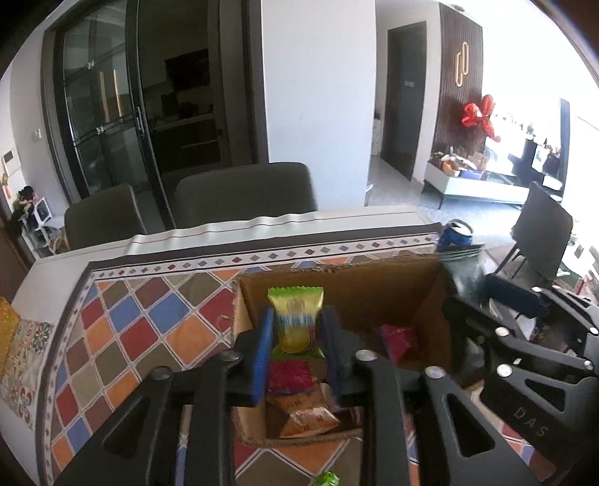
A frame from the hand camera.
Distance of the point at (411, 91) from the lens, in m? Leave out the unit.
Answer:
2.046
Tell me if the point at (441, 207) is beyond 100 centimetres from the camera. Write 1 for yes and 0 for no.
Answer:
1
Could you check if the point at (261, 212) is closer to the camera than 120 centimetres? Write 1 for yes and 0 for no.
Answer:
1
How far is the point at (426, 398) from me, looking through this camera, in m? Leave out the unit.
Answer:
0.056
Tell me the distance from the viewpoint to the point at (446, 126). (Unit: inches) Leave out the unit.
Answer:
68.8
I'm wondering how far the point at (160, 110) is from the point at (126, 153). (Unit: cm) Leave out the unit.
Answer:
83.5
